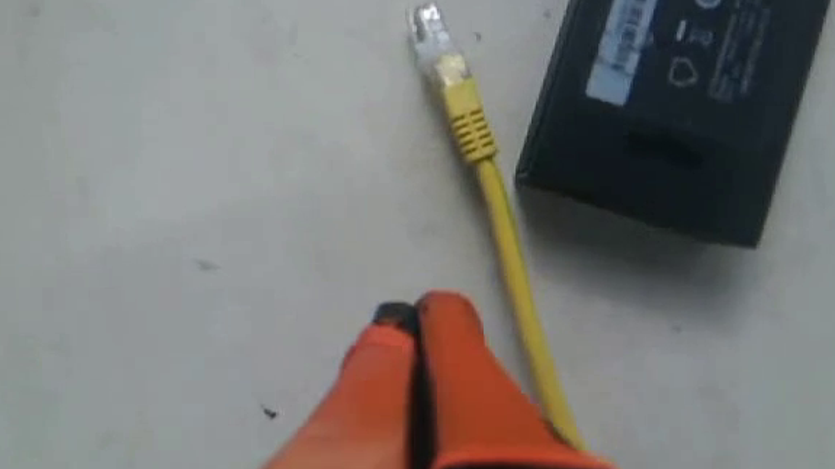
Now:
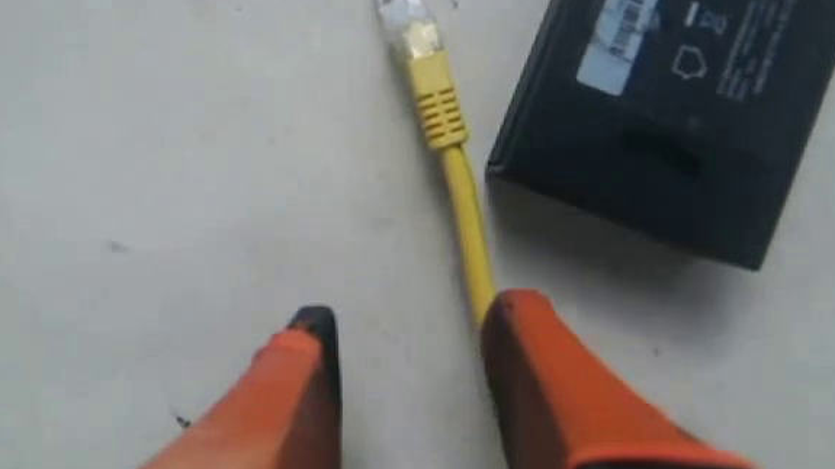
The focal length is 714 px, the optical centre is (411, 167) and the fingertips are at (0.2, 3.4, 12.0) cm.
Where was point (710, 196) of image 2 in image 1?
[709, 186]
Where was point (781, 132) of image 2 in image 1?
[767, 126]
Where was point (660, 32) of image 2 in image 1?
[654, 48]
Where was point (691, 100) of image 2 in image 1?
[686, 104]
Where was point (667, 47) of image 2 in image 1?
[662, 60]
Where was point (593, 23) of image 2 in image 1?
[596, 45]
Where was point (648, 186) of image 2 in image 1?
[654, 181]
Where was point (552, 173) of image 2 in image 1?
[570, 175]
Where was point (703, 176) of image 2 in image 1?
[702, 169]
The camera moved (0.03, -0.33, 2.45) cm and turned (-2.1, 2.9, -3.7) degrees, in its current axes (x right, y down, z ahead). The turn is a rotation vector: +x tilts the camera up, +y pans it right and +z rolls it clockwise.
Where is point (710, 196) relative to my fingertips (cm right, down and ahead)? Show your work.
Same point in image 1: (709, 186)
Lens distortion: small
Without the rotation = (709, 186) rotated by (2.1, -2.9, 3.7) degrees = (666, 177)
Shift in x = 666 - 710 = -44 px
Pixels from centre = 666 - 411 = 255 px
Depth = (focal length * move right - pixels from centre * move ahead) / shift = (714 * 0.03 - 255 * 2.45) / (-44) = (21.42 - 624.75) / (-44) = -603.33 / (-44) = 13.7 cm
Right of the camera = (x - centre x) * depth / focal length = (710 - 411) * 13.7 / 714 = 5.7 cm
Down from the camera = (y - centre y) * depth / focal length = (196 - 167) * 13.7 / 714 = 0.6 cm
Offset = (right, down, depth) - fingertips = (5.7, 0.6, 13.7) - (0.2, 3.4, 12.0) = (5.5, -2.8, 1.7) cm
Between the fingers? no
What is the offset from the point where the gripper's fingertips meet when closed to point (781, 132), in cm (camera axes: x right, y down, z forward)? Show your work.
Same point in image 1: (767, 126)
Lens distortion: small
Without the rotation = (767, 126) rotated by (2.1, -2.9, 3.7) degrees = (726, 122)
Shift in x = 726 - 781 = -55 px
Pixels from centre = 726 - 411 = 315 px
Depth = (focal length * move right - pixels from centre * move ahead) / shift = (714 * 0.03 - 315 * 2.45) / (-55) = (21.42 - 771.75) / (-55) = -750.33 / (-55) = 13.6 cm
Right of the camera = (x - centre x) * depth / focal length = (781 - 411) * 13.6 / 714 = 7.0 cm
Down from the camera = (y - centre y) * depth / focal length = (132 - 167) * 13.6 / 714 = -0.7 cm
Offset = (right, down, depth) - fingertips = (7.0, -0.7, 13.6) - (0.2, 3.4, 12.0) = (6.8, -4.1, 1.6) cm
Between the fingers? no
